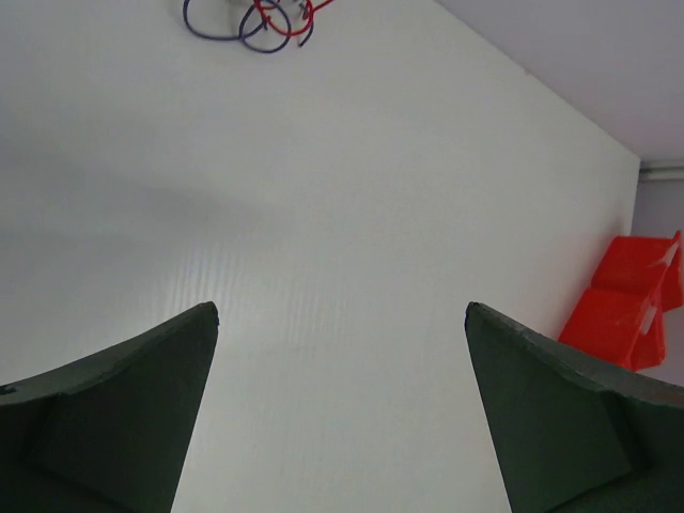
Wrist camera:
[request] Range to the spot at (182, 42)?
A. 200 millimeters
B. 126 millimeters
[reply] A
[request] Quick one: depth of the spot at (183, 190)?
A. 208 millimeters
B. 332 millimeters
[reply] A
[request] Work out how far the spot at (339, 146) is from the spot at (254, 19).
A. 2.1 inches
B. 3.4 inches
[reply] B
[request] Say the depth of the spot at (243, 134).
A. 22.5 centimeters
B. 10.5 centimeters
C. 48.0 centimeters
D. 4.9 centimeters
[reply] A
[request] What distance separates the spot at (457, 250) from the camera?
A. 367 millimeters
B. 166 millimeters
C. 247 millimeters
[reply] A
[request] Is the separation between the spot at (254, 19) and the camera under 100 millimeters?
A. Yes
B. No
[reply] B
